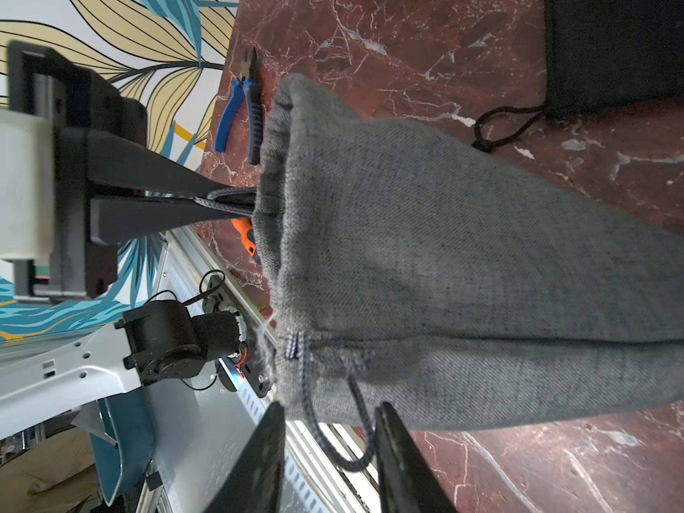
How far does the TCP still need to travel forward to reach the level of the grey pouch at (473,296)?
3.4 centimeters in the pointing direction.
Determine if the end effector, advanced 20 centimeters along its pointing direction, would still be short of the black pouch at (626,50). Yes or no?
no
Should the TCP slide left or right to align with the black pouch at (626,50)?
Right!
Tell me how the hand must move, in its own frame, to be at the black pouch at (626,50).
You'd move 17.5 centimeters right, 11.1 centimeters up and 14.0 centimeters forward.
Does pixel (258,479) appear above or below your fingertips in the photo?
Pixel (258,479) appears below the fingertips in the photo.
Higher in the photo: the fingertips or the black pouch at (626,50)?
In the photo, the black pouch at (626,50) appears higher than the fingertips.
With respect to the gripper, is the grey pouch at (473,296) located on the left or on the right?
For the grey pouch at (473,296), it's right.
